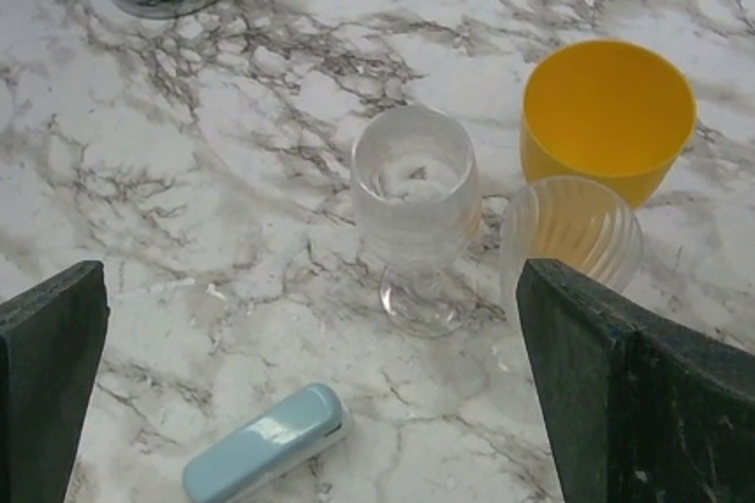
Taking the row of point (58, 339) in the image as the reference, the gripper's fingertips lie above it.
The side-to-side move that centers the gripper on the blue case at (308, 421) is 1.3 centimeters to the left.
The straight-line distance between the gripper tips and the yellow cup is 28.1 centimeters.
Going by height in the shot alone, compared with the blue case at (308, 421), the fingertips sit higher.
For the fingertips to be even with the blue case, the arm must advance 7.0 centimeters.
